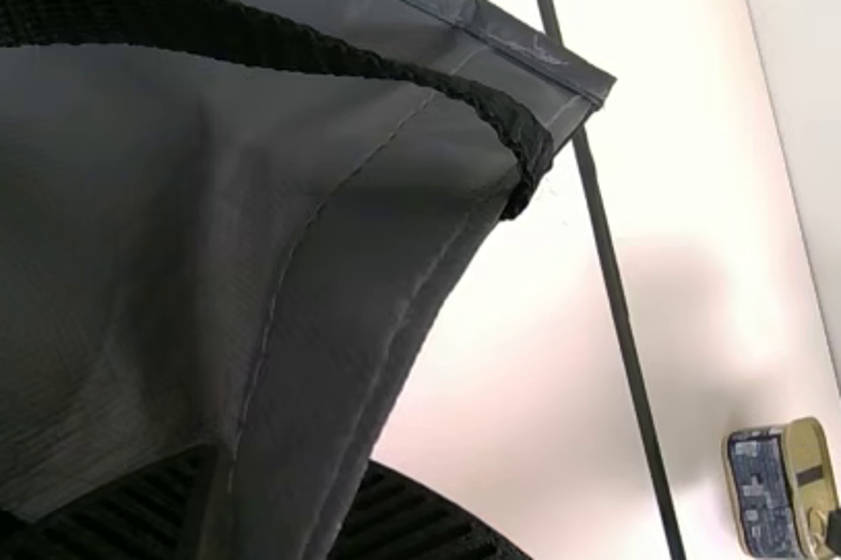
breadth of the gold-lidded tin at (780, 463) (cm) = 7.1
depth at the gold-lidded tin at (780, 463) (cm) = 55.0
